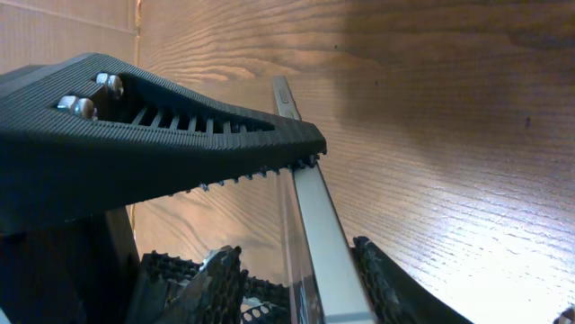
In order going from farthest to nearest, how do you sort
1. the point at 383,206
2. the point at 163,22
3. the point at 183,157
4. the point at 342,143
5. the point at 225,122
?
the point at 163,22 → the point at 342,143 → the point at 383,206 → the point at 225,122 → the point at 183,157

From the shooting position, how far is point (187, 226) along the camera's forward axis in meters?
0.489

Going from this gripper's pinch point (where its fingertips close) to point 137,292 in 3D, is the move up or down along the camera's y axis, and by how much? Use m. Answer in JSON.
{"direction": "down", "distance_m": 0.024}

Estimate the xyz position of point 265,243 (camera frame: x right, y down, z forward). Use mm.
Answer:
(-21, 91, 323)

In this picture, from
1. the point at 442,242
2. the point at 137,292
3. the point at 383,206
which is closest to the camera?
the point at 137,292

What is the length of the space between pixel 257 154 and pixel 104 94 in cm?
4.4

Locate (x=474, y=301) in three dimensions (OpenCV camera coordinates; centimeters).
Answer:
(11.1, 8.2, 16.8)

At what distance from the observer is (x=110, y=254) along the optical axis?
108 millimetres

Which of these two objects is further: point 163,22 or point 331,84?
point 163,22

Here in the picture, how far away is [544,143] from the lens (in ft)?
0.471

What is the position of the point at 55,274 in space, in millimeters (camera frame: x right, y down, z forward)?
(-63, 31, 79)

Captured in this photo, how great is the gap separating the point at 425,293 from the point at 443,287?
14.9 centimetres

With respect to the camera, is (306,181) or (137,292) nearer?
(306,181)

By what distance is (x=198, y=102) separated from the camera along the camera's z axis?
8.8cm

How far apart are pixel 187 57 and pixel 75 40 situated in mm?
340

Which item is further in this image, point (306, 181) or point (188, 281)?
point (188, 281)

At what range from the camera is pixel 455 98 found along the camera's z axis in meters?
0.174

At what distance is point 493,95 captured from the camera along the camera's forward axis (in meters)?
0.159

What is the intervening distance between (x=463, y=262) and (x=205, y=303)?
164 millimetres

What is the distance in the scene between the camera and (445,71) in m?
0.178

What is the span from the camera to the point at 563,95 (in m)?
0.138

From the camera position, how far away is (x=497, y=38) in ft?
0.517

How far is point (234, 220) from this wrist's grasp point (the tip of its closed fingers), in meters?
0.288

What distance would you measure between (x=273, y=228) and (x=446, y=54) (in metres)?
0.221

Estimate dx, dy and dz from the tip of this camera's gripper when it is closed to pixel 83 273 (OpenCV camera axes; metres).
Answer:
(-0.066, 0.002, 0.000)

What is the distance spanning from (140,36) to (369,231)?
2.321ft

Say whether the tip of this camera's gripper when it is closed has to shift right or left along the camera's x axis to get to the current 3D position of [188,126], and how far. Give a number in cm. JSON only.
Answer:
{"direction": "left", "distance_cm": 2.8}
